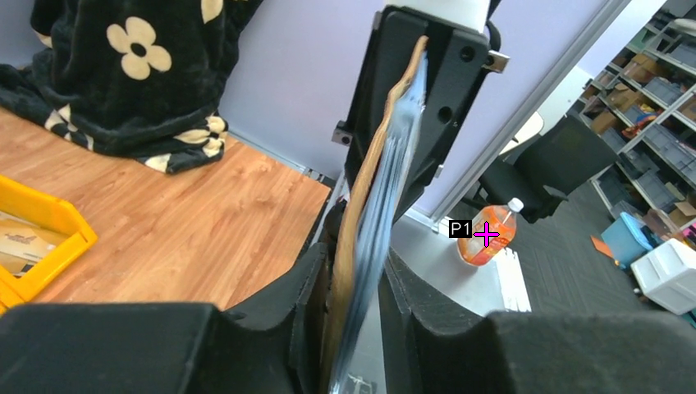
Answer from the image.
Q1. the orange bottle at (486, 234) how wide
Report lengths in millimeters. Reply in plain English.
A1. The real-world width of the orange bottle at (486, 234) is close to 104 millimetres.

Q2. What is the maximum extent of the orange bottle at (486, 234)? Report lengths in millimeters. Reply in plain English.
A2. In real life, the orange bottle at (486, 234) is about 208 millimetres long.

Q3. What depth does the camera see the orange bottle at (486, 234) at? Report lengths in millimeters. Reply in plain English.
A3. The camera sees the orange bottle at (486, 234) at a depth of 868 millimetres.

